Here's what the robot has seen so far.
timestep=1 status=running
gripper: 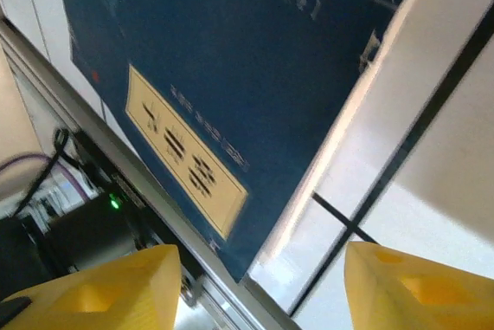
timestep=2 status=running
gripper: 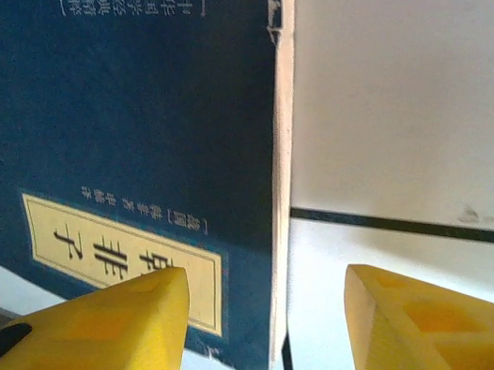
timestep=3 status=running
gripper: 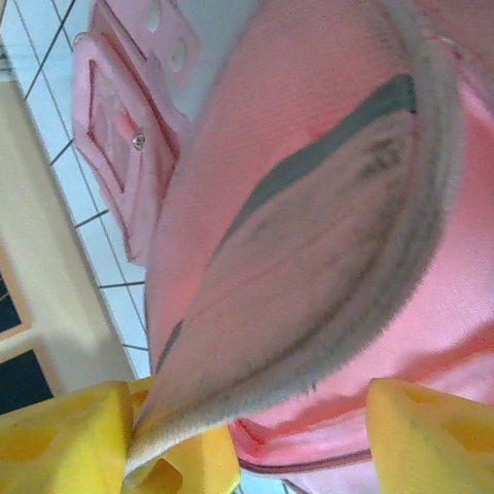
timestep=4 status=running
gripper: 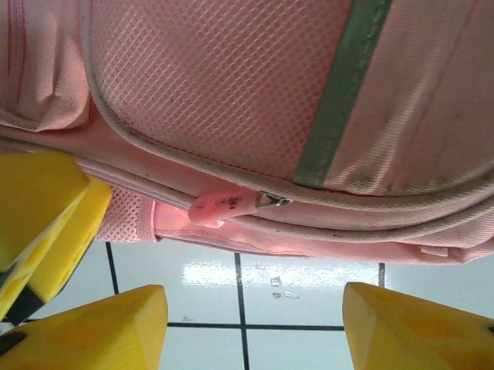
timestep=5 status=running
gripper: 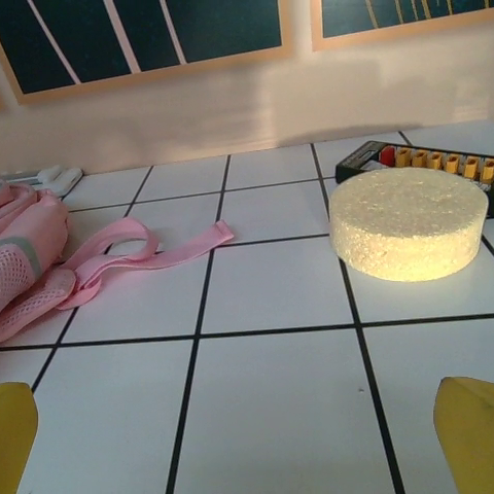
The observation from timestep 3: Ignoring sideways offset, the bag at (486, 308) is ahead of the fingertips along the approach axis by 3.7 centimetres.
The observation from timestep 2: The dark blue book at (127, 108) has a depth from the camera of 11.9 centimetres.
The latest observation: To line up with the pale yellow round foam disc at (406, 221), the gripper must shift right.
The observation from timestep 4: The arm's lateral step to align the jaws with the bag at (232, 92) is 0.7 centimetres left.
